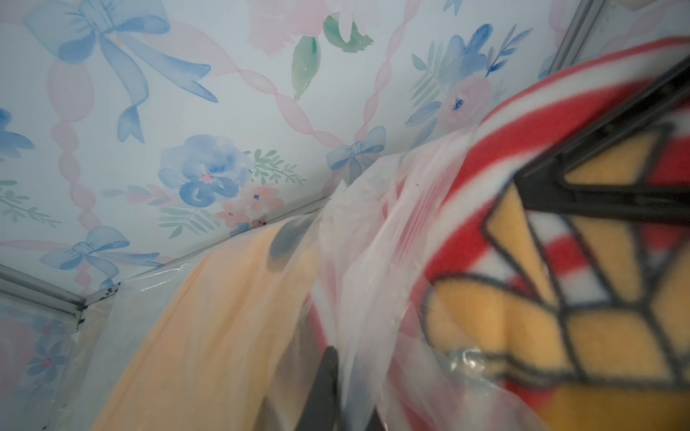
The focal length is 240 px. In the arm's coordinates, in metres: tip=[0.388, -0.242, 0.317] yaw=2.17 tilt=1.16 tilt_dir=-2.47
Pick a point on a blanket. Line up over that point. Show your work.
Blanket: at (522, 317)
Going straight down, the gripper lands at: (340, 355)
Error right in the picture ≈ 0.088 m
Error up in the picture ≈ 0.020 m
Picture right, in the arm's axes = (cos(yaw), sin(yaw)) = (cos(2.17), sin(2.17)) = (-0.564, 0.826)
Picture up, in the arm's axes = (-sin(yaw), cos(yaw)) = (-0.826, -0.564)
Move = error right × picture right + error up × picture up = 0.088 × (-0.564, 0.826) + 0.020 × (-0.826, -0.564) = (-0.066, 0.061) m
Target = tip + move = (0.388, -0.242) + (-0.066, 0.061) = (0.322, -0.181) m
Length of the move = √((-0.066)² + 0.061²) = 0.090 m
Lined up to begin with (within 0.02 m)? 0.090 ≥ 0.02, so no
